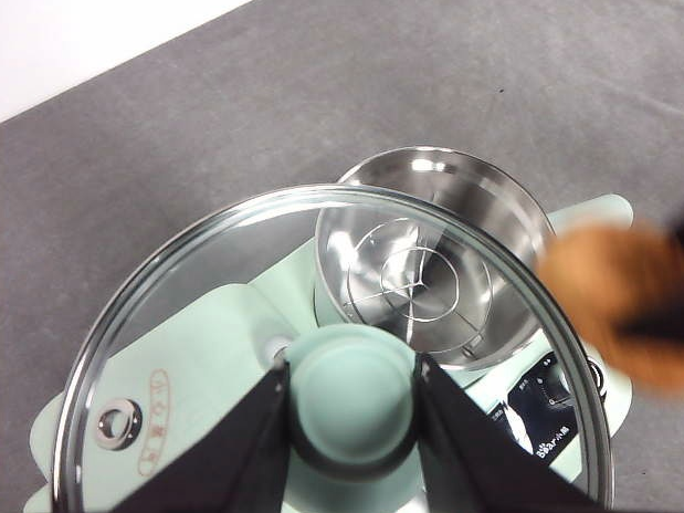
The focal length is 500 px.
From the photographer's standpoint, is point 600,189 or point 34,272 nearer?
point 34,272

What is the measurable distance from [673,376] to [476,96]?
400mm

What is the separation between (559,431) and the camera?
353 mm

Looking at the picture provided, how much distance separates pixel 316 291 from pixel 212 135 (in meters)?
0.238

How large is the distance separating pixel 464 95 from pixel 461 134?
56 millimetres

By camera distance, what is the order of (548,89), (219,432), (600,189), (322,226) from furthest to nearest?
(548,89) → (600,189) → (322,226) → (219,432)

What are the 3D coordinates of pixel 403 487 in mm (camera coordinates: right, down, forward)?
(14, 51, 112)

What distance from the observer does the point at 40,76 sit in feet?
1.623

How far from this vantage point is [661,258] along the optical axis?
0.249m

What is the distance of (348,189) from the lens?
17.9cm

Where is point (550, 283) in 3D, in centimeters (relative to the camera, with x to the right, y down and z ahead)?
(12.0, 1.6, 28.6)

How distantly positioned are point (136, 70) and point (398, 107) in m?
0.285

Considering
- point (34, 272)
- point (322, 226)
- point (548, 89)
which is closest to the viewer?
point (322, 226)

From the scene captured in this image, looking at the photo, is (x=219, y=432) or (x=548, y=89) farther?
(x=548, y=89)

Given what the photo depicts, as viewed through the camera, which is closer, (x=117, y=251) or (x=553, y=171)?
(x=117, y=251)

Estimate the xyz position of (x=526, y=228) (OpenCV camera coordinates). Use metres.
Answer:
(0.125, -0.019, 0.337)

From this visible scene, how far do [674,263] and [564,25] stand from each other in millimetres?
495

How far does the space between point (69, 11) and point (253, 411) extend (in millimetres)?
510

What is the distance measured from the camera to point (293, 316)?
14.77 inches

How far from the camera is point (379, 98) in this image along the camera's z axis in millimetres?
552

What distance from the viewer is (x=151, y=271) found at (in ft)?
0.539

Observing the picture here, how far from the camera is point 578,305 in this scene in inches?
10.51

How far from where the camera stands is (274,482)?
10.3 centimetres
